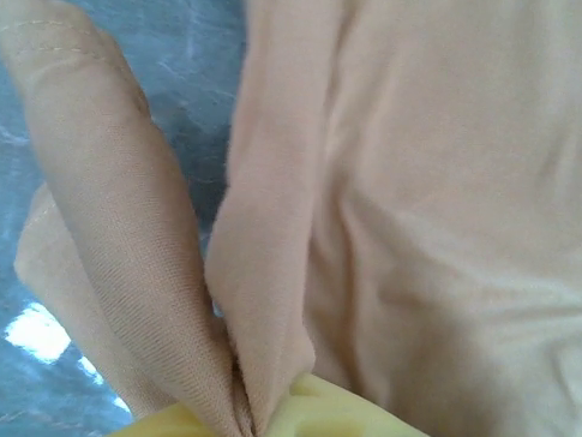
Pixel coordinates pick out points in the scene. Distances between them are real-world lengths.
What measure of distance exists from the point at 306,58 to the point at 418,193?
6.6 centimetres

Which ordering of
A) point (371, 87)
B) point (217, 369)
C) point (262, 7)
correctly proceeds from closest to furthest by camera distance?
point (217, 369), point (262, 7), point (371, 87)

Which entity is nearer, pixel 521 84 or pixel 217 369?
pixel 217 369

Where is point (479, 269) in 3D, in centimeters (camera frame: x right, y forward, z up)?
(7.2, 18.8, -2.0)

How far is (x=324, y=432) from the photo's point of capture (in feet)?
0.234

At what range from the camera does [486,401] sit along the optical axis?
0.631 feet

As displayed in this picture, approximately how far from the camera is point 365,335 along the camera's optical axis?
0.186m

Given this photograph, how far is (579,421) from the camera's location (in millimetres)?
200

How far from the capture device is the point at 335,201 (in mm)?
179

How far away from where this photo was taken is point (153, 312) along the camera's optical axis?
0.229 feet

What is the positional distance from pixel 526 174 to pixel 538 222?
0.063 ft

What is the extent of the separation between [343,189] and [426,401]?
0.091 meters

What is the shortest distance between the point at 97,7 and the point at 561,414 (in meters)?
0.239

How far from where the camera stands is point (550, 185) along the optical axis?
191 mm

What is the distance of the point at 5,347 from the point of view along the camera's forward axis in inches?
6.97

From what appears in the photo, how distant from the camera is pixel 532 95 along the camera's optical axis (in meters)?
0.186

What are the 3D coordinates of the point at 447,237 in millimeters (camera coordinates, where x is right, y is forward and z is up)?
(59, 186, -7)

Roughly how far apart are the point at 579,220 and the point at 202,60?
15.7cm

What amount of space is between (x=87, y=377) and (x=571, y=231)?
20.0 cm

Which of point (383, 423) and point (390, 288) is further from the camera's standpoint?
point (390, 288)

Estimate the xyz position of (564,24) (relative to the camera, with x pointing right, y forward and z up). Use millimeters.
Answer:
(101, 183, 72)

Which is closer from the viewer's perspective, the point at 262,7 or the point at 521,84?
the point at 262,7

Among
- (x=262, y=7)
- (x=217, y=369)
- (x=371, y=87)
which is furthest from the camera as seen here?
(x=371, y=87)
